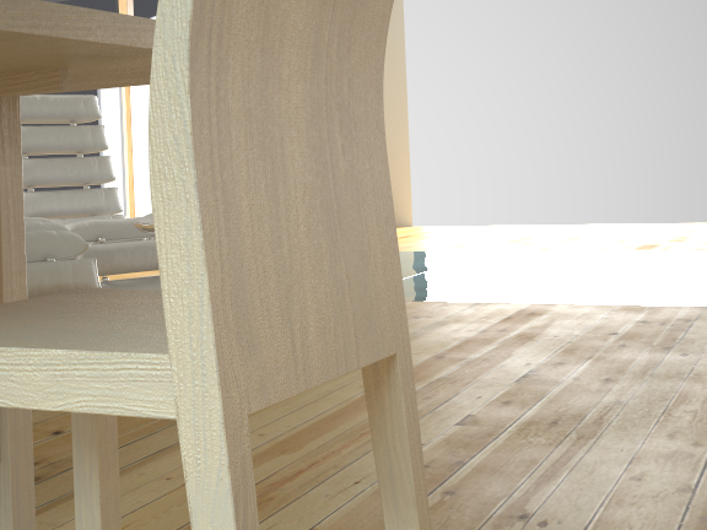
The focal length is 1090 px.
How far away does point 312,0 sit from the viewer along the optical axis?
95cm

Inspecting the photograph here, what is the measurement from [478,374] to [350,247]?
2.02 metres

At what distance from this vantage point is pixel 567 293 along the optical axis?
4.67 metres

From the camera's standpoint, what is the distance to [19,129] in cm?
169

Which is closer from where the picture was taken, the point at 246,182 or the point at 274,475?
the point at 246,182

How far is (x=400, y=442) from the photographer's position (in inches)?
43.8

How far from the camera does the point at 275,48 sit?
91 centimetres

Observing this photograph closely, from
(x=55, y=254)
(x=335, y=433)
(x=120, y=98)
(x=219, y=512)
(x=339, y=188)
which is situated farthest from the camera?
(x=120, y=98)

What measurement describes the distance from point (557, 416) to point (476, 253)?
14.3 feet

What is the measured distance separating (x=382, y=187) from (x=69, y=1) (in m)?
6.11

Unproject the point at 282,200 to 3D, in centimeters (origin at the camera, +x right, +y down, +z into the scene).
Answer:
(-6, -5, 92)

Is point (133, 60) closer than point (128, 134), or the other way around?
point (133, 60)

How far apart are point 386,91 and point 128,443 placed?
7824 millimetres

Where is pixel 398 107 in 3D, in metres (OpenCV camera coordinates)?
(0.41, -1.44, 9.86)

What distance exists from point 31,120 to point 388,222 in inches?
164

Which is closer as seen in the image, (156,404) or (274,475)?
(156,404)

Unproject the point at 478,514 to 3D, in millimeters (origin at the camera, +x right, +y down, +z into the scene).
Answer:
(201, 403, 1835)

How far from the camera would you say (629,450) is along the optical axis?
7.20ft

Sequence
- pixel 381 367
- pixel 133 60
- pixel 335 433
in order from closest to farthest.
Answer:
pixel 381 367
pixel 133 60
pixel 335 433

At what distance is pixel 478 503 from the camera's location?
189 centimetres

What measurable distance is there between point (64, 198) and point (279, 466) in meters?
3.02

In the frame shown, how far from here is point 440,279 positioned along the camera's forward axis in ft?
17.8

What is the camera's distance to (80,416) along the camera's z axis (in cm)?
132
